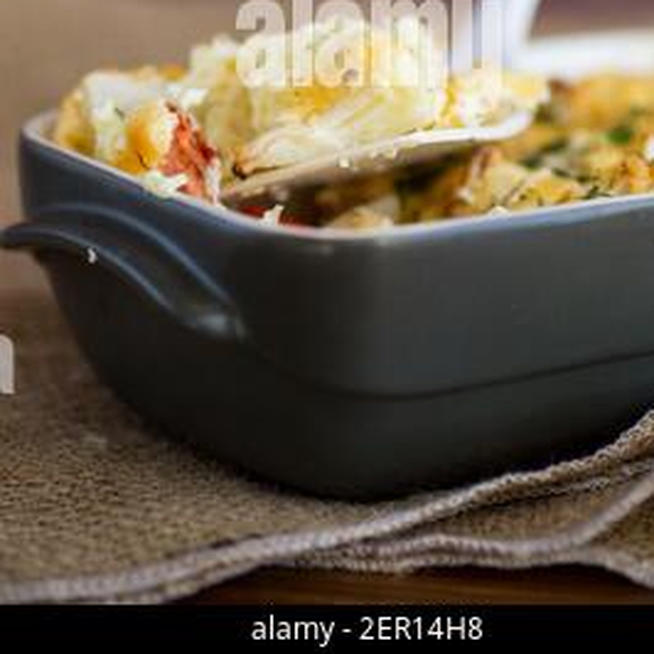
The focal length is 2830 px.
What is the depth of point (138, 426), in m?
0.757
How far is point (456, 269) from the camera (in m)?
0.671
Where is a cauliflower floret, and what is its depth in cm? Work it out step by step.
Position in the image: (338, 89)
Endpoints: (252, 111), (441, 60)
Size in the image = √((441 − 252)² + (111 − 60)²) = 196 px
Real size ≈ 5.0 cm
Distance from the camera = focal length × real size / size in the image = 2830 × 5.0 / 196 = 72.2 cm
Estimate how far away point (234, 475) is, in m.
0.714
